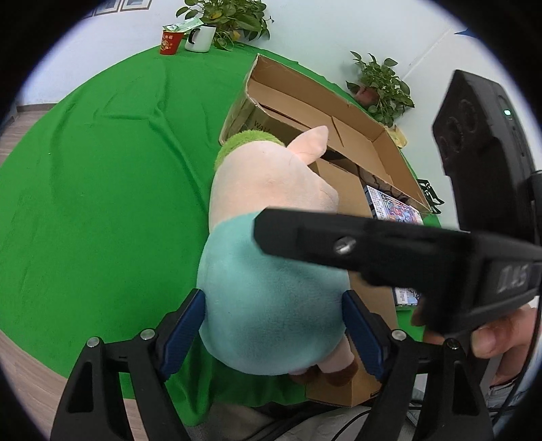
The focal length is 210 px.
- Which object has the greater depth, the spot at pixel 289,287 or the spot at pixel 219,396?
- The spot at pixel 219,396
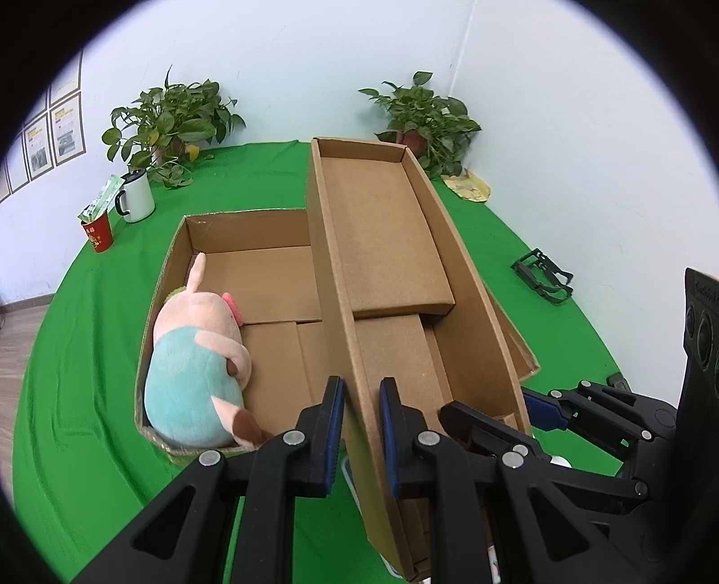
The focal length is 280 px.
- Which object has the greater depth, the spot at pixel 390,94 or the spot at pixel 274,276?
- The spot at pixel 390,94
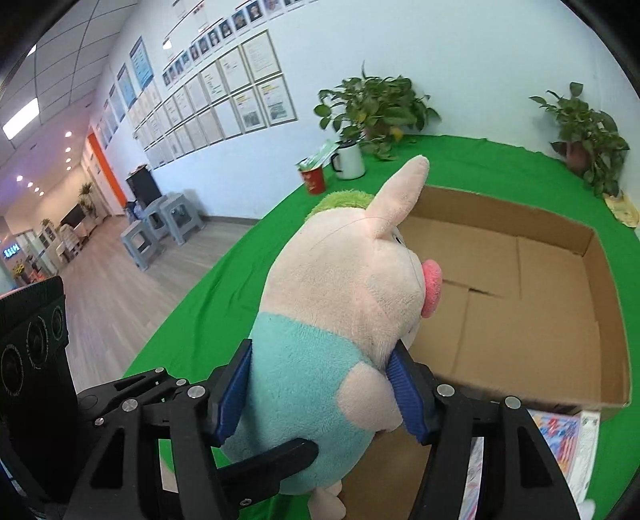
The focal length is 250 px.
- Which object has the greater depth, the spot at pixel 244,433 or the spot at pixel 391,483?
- The spot at pixel 391,483
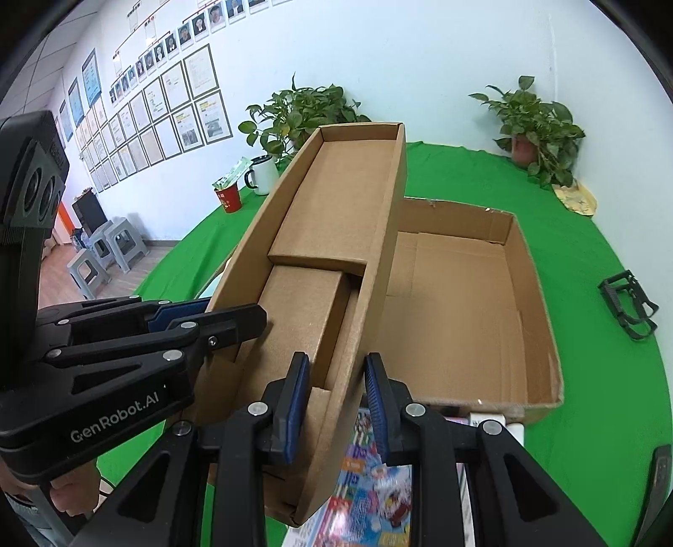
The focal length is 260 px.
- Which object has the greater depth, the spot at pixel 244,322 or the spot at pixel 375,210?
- The spot at pixel 375,210
